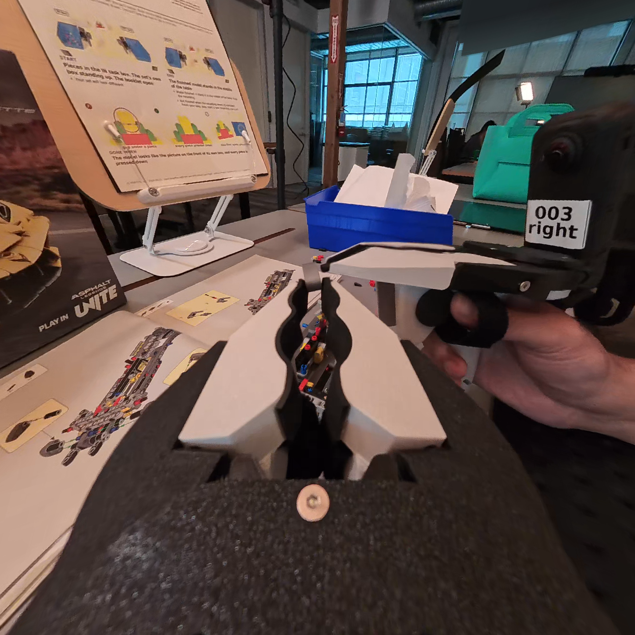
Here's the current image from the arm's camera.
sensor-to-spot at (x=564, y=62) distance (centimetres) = 483.0
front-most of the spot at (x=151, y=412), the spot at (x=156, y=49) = spot at (x=151, y=412)
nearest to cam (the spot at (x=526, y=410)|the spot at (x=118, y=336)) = spot at (x=526, y=410)
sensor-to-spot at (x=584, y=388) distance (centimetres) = 16.4
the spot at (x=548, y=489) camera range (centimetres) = 17.3
